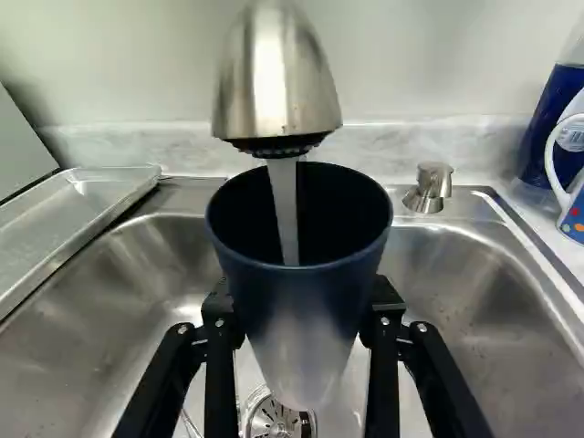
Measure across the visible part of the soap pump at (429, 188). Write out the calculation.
Real size ≈ 6.7 cm
Edges: (419, 211), (442, 163)
Apparent size = √((442 - 419)² + (211 - 163)²) = 53 px
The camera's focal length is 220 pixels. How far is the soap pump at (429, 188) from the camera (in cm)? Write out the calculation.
Distance = focal length · real size / apparent size = 220 · 6.7 / 53 = 27.8 cm
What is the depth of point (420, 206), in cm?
30.0
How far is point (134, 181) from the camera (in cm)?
40.5
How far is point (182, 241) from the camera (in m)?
0.350
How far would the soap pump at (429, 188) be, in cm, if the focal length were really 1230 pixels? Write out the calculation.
Distance = focal length · real size / apparent size = 1230 · 6.7 / 53 = 155.5 cm
